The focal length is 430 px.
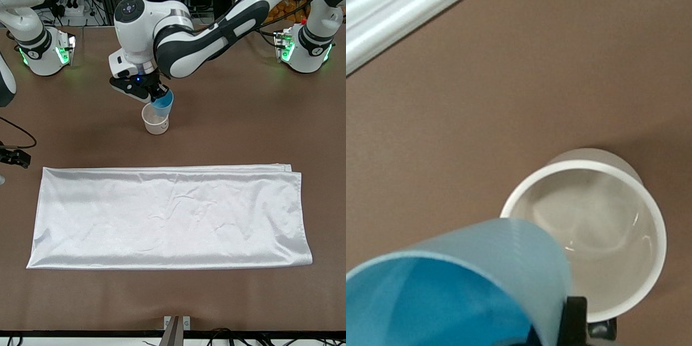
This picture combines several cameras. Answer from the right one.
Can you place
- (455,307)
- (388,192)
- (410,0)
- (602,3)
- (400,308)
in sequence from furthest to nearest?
1. (388,192)
2. (410,0)
3. (602,3)
4. (455,307)
5. (400,308)

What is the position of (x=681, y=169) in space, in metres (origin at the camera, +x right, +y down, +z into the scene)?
(0.117, -0.002, 0.296)

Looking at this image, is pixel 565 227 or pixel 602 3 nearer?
pixel 602 3

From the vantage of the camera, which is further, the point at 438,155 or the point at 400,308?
the point at 438,155

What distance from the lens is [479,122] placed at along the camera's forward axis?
1.054ft

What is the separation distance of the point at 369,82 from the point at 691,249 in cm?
26.9

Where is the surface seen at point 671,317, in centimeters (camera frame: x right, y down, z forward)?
(11.8, 11.3, 31.8)

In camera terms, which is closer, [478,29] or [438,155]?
[478,29]

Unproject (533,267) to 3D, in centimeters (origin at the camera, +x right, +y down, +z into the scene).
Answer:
(0.5, 3.2, 14.7)

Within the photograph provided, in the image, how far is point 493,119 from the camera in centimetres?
31.9

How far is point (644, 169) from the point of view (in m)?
0.301

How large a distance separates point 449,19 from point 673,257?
0.238m

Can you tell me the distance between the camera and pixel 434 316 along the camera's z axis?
7.20 inches

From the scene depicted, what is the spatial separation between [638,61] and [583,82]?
0.135 feet

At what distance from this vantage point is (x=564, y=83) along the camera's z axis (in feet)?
0.994

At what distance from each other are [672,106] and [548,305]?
0.202 m

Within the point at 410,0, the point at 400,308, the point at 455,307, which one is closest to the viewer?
the point at 400,308

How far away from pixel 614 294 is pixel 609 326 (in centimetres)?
2.5

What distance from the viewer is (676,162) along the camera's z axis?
29.6 cm

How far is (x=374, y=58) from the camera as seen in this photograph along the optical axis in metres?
0.332

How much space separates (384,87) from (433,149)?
57mm

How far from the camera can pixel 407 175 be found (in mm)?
341

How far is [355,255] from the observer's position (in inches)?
14.30
